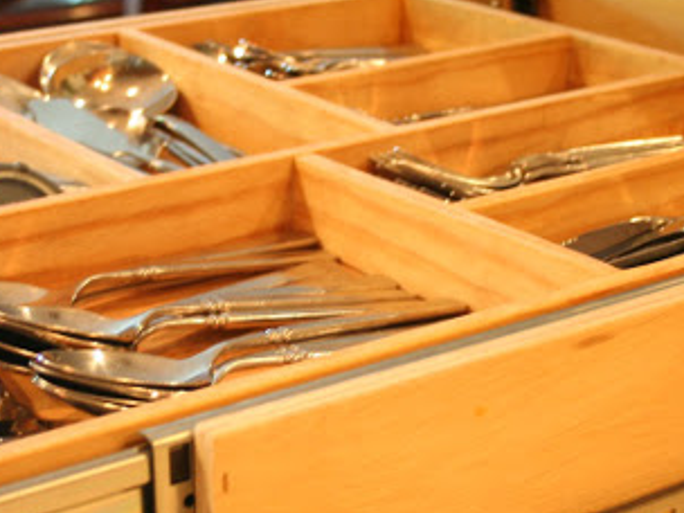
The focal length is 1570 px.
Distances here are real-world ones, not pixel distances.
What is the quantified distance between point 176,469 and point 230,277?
30 centimetres

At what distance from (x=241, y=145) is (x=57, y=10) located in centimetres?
99

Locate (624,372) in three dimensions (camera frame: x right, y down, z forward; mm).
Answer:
(118, 49, 664)

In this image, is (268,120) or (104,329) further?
(268,120)

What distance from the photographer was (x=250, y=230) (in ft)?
2.98

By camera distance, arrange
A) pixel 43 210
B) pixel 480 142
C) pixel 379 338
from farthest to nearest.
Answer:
1. pixel 480 142
2. pixel 43 210
3. pixel 379 338

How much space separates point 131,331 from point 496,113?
363 millimetres

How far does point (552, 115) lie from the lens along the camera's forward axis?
1.04 meters

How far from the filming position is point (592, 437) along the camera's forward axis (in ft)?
2.18

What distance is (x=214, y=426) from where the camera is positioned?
559 mm

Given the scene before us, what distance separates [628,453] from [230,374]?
0.60 feet

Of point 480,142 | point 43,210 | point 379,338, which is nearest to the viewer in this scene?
point 379,338

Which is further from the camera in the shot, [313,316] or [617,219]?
[617,219]

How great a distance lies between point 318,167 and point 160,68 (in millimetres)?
317

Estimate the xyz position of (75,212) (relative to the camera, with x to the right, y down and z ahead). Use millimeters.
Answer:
(-143, -24, 839)

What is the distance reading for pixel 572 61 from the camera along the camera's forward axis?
122 cm

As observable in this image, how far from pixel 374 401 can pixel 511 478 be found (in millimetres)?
88

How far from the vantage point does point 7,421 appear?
685 millimetres

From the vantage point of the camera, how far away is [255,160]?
900 millimetres

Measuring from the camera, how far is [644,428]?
0.68m

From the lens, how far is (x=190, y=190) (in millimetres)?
873

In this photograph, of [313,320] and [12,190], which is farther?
[12,190]

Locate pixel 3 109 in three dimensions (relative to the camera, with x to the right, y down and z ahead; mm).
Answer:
(-224, -97, 1029)
